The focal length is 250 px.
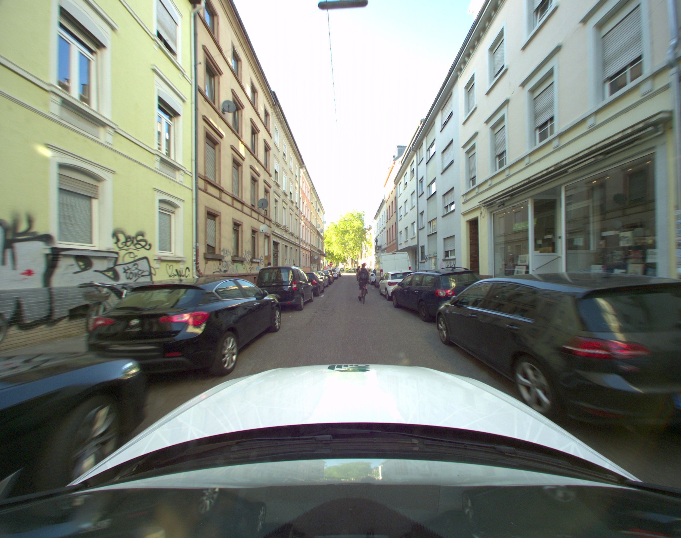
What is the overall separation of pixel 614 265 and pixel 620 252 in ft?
1.16

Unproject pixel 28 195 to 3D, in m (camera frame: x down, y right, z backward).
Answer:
(-1.34, -5.96, -4.79)

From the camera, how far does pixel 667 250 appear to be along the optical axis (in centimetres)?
471

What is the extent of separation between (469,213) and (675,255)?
26.7 feet

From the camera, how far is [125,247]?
688cm

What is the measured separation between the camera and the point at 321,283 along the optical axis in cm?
1569

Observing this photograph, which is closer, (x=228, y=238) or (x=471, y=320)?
(x=471, y=320)

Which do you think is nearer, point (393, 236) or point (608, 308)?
point (608, 308)

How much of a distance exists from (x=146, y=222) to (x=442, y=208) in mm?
14793

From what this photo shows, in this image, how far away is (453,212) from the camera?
14.3m

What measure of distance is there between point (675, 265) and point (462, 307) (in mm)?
3867

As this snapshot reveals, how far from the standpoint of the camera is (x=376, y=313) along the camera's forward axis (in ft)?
28.6

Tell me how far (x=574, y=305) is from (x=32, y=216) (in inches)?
337

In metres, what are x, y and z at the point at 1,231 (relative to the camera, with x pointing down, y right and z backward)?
(-0.61, -5.92, -4.39)

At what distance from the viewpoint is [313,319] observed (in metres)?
7.72

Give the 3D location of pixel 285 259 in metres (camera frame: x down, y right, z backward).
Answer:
(-0.74, -5.65, -24.00)

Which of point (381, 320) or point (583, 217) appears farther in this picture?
point (583, 217)

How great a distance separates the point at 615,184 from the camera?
8.16 meters

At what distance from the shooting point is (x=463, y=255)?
515 inches

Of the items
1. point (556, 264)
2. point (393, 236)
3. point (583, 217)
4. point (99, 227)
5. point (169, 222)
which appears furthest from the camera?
point (393, 236)

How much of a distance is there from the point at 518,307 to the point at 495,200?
26.8 feet

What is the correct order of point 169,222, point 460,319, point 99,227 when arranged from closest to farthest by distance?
point 460,319 < point 99,227 < point 169,222

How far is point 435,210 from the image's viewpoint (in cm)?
1730
